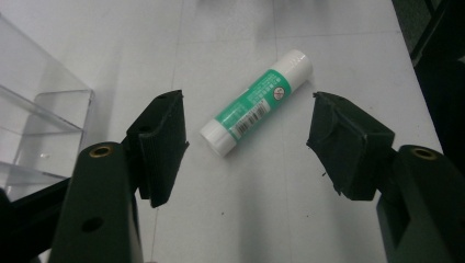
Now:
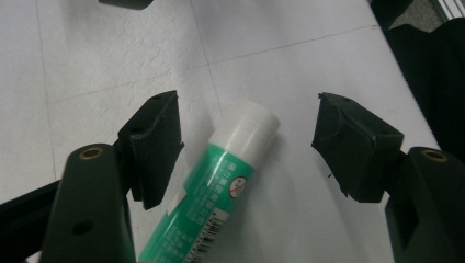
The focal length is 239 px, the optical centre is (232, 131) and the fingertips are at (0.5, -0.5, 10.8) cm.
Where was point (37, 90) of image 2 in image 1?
[174, 36]
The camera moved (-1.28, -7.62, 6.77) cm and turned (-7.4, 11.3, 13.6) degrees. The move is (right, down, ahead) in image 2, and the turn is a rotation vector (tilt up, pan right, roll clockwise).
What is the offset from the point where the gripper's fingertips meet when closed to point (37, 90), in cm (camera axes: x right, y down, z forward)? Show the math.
Same point in image 1: (174, 36)
Lens distortion: small
Corrected for the turn = (174, 36) rotated by (7.4, -11.3, -13.6) degrees = (87, 14)
Shift in y = 14 - 90 = -76 px
Pixels from centre = 14 - 131 = -117 px
Depth = (focal length · move down - pixels from centre · move ahead) / shift = (239 · (-7.62) - (-117) · 6.77) / (-76) = (-1821.18 - (-792.09)) / (-76) = -1029.09 / (-76) = 13.5 cm
Right of the camera = (x - centre x) · depth / focal length = (37 - 232) · 13.5 / 239 = -11.0 cm
Down from the camera = (y - centre y) · depth / focal length = (90 - 131) · 13.5 / 239 = -2.3 cm
From the fingertips = (right, down, depth) - fingertips = (-11.0, -2.3, 13.5) - (0.5, -0.5, 10.8) = (-11.5, -1.8, 2.7) cm
Between the fingers? no
